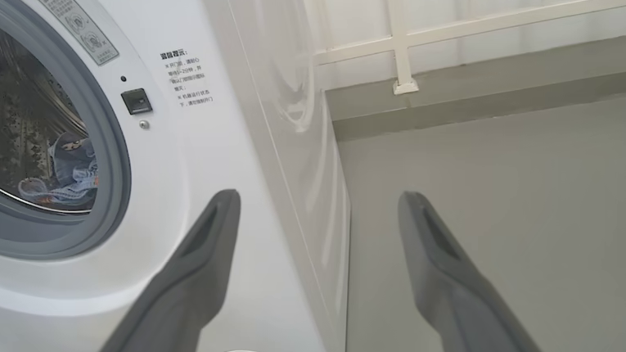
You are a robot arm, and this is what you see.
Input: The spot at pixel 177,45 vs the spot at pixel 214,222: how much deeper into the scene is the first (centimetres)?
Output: 21 cm
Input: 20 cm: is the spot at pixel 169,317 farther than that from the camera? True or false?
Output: False
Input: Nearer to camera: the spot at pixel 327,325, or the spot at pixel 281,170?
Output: The spot at pixel 281,170
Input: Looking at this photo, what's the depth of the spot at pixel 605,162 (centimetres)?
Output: 88 cm
